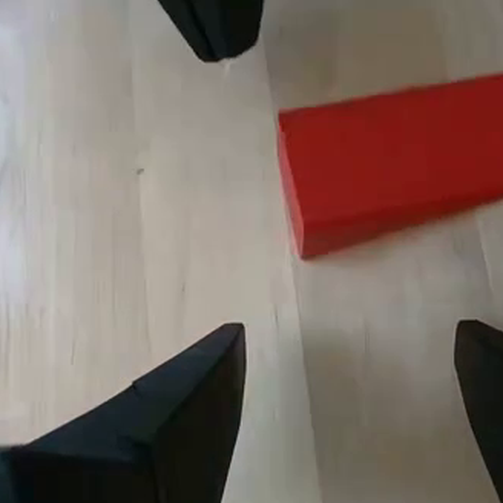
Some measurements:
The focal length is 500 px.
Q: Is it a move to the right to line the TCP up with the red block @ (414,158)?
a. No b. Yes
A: b. Yes
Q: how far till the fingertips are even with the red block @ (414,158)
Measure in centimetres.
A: 1.7 centimetres
